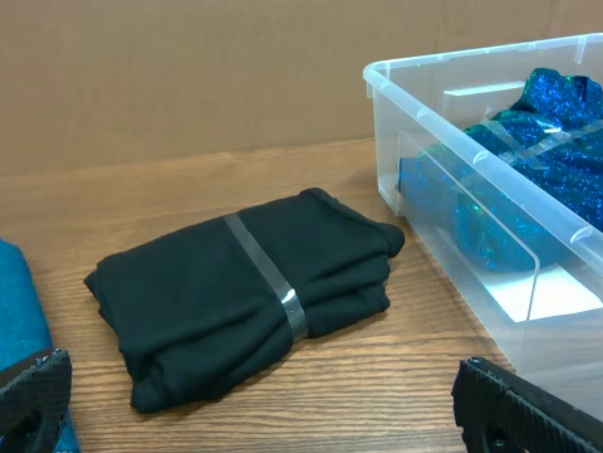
- Is distance camera to the surface at (x=344, y=113) smaller than 45 centimetres?
- No
- Is it the case that the surface at (x=210, y=205) lies farther from the camera than the surface at (x=457, y=228)?
- Yes
- Depth estimate for the surface at (x=470, y=106), please. Round it.
- 45 centimetres
- Tell me if the surface at (x=275, y=112) is beyond 44 centimetres from the camera.
- Yes
- Which is further into the scene, the surface at (x=445, y=126) or the surface at (x=48, y=409)?
- The surface at (x=445, y=126)
- Estimate the real-world distance between the surface at (x=470, y=106) and the surface at (x=344, y=113). Round it.
- 20 centimetres
